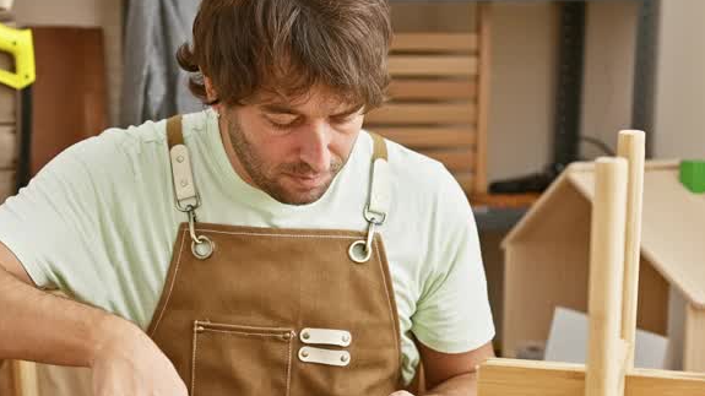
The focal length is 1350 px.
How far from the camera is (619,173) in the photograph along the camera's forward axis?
109 centimetres

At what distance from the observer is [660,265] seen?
2.58 metres

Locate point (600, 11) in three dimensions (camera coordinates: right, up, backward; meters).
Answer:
(0.65, 0.49, -3.63)

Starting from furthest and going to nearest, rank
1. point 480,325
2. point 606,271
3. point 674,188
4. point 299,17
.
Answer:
1. point 674,188
2. point 480,325
3. point 299,17
4. point 606,271

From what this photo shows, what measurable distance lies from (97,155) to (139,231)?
0.12 m

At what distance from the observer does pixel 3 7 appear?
2852 millimetres

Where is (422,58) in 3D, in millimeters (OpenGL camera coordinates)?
(172, 343, -3371)

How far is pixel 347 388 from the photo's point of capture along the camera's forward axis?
183cm

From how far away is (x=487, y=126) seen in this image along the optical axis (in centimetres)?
355

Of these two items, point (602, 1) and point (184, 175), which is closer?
point (184, 175)

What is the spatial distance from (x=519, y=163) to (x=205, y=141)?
6.47 ft

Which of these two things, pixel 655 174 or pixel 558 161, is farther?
pixel 558 161

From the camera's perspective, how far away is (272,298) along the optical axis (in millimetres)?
1793

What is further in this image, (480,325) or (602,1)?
(602,1)

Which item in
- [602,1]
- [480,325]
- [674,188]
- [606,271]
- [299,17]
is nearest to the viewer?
[606,271]

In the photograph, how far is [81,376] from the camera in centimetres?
286

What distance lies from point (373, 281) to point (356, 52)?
0.37 meters

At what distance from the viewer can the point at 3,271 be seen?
5.55 feet

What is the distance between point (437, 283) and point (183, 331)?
0.38 metres

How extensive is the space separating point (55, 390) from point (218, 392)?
1168 millimetres

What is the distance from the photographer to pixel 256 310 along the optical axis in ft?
5.89

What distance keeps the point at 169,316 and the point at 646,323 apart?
4.88ft

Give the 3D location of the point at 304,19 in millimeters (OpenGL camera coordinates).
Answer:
(-57, 211, -1614)
